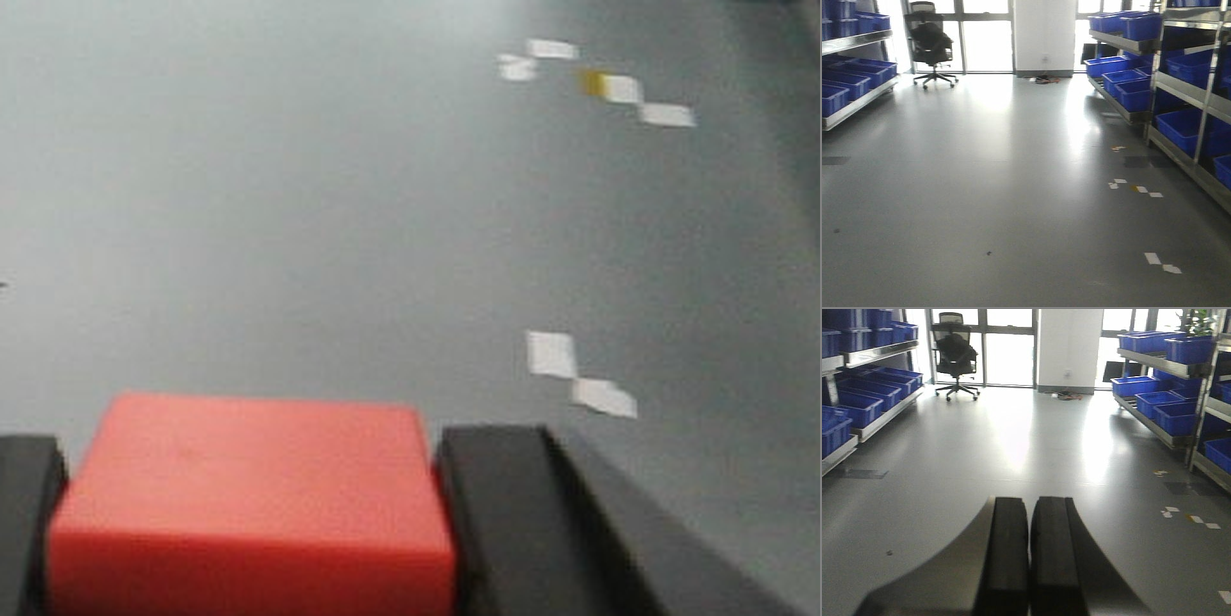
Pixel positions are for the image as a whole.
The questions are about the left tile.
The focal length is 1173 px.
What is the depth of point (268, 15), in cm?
199.6
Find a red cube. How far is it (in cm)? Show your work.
Pixel: (250, 572)
Opposite edges: (51, 597), (452, 597)
Apparent size = 452 − 51 = 401 px
Actual size ≈ 3.6 cm
Depth = focal length × actual size / apparent size = 1173 × 3.6 / 401 = 10.5 cm
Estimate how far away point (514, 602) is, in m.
0.10
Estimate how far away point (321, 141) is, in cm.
174.3
